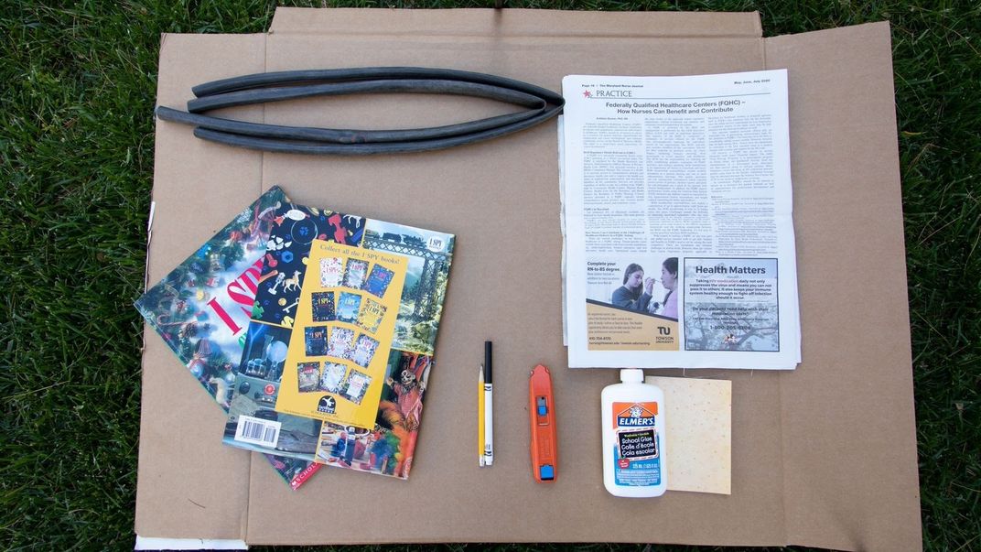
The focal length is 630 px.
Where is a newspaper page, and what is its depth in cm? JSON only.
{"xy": [678, 223], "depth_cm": 81.9}
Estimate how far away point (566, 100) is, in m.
0.838
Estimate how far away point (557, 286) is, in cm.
81.8
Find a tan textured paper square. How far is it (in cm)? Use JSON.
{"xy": [697, 433], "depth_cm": 79.9}
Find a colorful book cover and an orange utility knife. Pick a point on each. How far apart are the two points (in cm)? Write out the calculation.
Colorful book cover: at (218, 308), depth ~ 80.7 cm
Orange utility knife: at (543, 427), depth ~ 78.2 cm
Gap across the image ~ 43.9 cm
Depth gap = 80.7 - 78.2 = 2.5 cm
Straight-line distance = sqrt(gap across the image**2 + depth gap**2) = sqrt(43.9**2 + 2.5**2) = 44.0 cm
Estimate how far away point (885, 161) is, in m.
0.823
